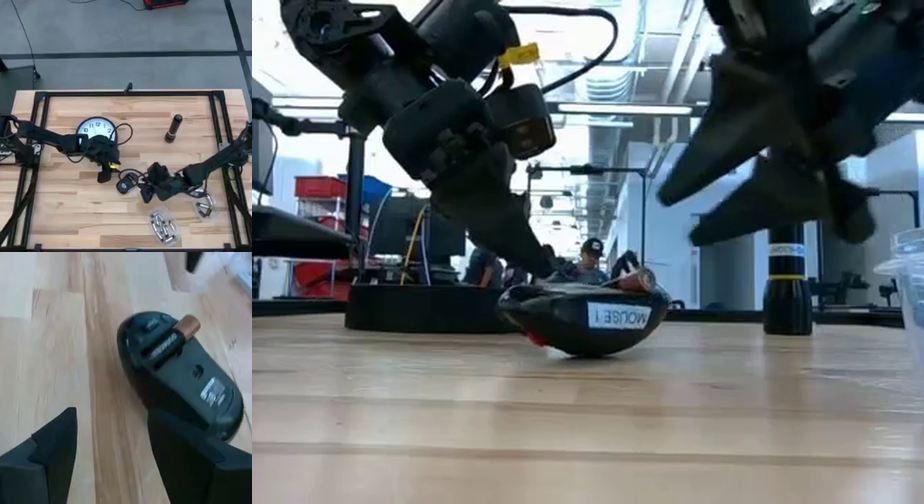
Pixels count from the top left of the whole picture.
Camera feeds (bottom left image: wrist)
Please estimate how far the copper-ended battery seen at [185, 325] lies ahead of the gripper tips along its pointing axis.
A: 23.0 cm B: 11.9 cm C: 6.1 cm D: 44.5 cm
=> C
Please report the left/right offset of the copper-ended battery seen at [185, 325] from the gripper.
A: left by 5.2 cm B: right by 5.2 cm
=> B
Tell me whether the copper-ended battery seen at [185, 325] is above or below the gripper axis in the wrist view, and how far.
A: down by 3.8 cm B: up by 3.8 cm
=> B
